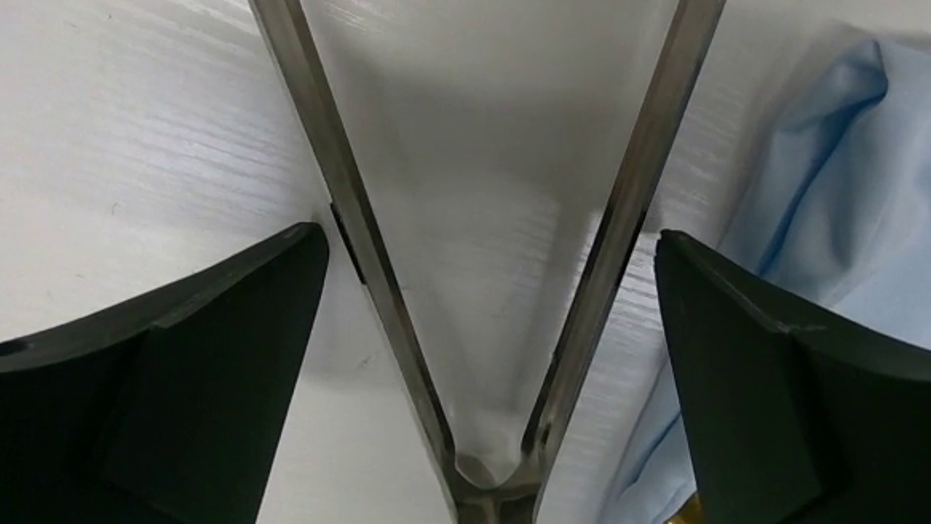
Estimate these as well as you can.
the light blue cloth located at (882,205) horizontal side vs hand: right
